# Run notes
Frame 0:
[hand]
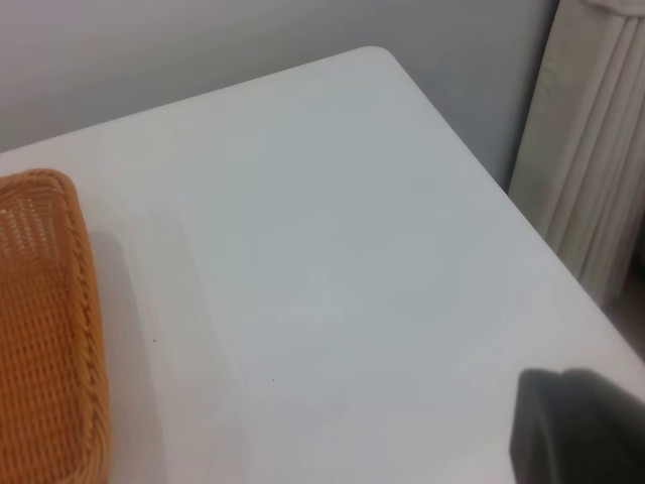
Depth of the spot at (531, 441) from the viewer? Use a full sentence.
From the viewpoint of this photo, the spot at (531, 441) is 114 mm away.

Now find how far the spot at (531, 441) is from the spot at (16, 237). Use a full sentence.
The spot at (16, 237) and the spot at (531, 441) sit about 532 mm from each other.

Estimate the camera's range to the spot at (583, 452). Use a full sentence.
Seen from the camera, the spot at (583, 452) lies at a depth of 92 mm.

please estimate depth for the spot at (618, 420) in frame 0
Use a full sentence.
The camera sees the spot at (618, 420) in frame 0 at a depth of 103 mm.

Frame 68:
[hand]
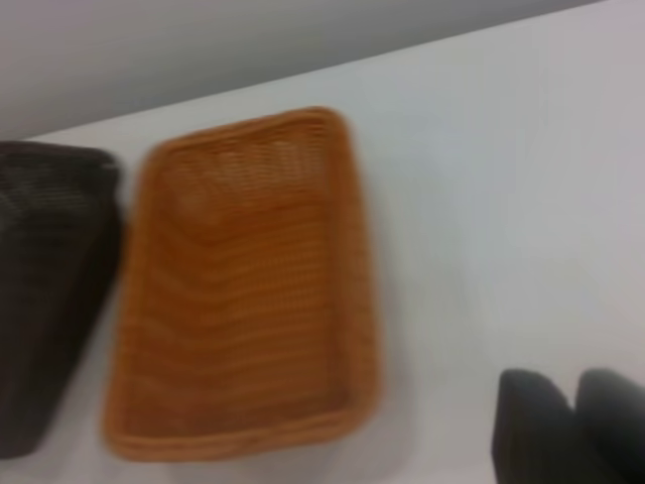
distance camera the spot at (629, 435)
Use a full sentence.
The estimated depth of the spot at (629, 435) from the camera is 107 mm.

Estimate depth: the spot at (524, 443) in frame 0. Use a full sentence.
The distance from the camera to the spot at (524, 443) in frame 0 comes out to 120 mm.

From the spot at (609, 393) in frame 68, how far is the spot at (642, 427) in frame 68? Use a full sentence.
The Euclidean distance from the spot at (609, 393) in frame 68 to the spot at (642, 427) in frame 68 measures 12 mm.

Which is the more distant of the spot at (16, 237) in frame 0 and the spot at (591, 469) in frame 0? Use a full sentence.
Depth comparison of the spot at (16, 237) in frame 0 and the spot at (591, 469) in frame 0: the farther is the spot at (16, 237) in frame 0.

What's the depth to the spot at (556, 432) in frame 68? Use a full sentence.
From the lens, the spot at (556, 432) in frame 68 is about 97 mm away.

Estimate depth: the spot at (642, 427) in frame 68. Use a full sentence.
From the lens, the spot at (642, 427) in frame 68 is about 104 mm away.

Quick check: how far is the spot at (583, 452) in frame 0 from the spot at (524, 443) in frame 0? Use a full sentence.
Taking depth into account, the spot at (583, 452) in frame 0 and the spot at (524, 443) in frame 0 are 29 mm apart.

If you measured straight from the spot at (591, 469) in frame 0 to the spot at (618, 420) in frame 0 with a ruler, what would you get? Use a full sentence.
The real-world distance between the spot at (591, 469) in frame 0 and the spot at (618, 420) in frame 0 is approximately 20 mm.

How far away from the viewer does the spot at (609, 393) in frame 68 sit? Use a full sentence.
From the lens, the spot at (609, 393) in frame 68 is about 115 mm away.

